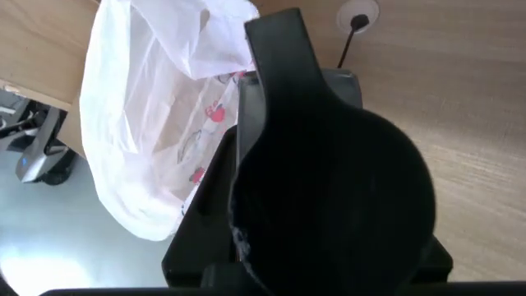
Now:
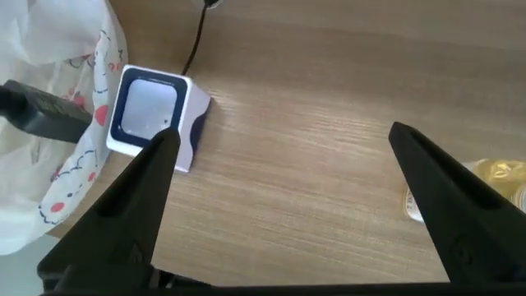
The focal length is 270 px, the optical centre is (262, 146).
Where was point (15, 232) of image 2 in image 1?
[162, 222]
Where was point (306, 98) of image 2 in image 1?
[465, 143]
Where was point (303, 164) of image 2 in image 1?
[450, 222]
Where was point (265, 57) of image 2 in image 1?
[416, 90]
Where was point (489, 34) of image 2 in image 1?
out of view
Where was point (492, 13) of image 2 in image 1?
out of view
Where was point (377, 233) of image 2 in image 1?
out of view
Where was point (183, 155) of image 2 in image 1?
hidden
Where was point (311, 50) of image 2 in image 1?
[480, 86]
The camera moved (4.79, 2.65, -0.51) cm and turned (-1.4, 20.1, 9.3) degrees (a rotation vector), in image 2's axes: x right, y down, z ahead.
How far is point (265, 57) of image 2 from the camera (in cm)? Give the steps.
Match in image 1: (416, 90)
Lens distortion: small
Corrected for the turn = (416, 90) rotated by (1.4, -20.1, -9.3) degrees = (299, 75)
Shift in x = 299 - 265 = 34 px
Pixels from centre = 299 - 262 = 37 px
Depth = (focal length * move right - pixels from centre * move ahead) / shift = (270 * 4.79 - 37 * (-0.51)) / 34 = (1293.3 - (-18.87)) / 34 = 1312.17 / 34 = 38.6 cm
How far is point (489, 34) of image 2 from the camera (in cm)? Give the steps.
Match in image 1: out of view, so can't triangulate
Estimated depth ~ 34.8 cm
